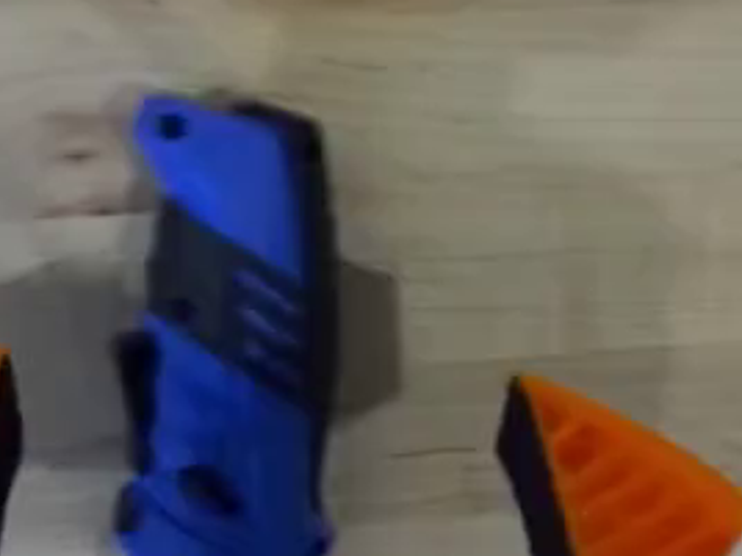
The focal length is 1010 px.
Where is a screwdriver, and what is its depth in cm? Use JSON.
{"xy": [231, 499], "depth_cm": 24.6}
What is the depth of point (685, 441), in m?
0.298
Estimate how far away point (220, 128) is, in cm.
23.6
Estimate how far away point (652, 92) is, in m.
0.276
